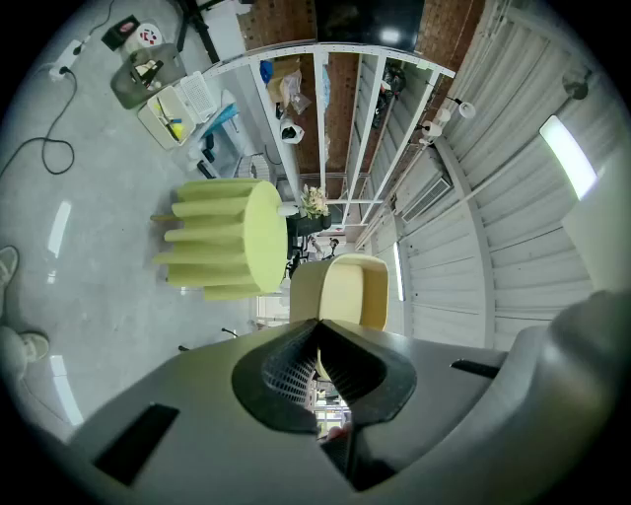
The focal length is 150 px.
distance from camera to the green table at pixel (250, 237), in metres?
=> 0.59 metres
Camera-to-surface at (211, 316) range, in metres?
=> 1.19 metres
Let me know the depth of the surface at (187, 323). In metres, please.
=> 0.89 metres
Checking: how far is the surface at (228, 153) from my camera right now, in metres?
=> 1.36 metres
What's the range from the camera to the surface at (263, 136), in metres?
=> 1.82 metres
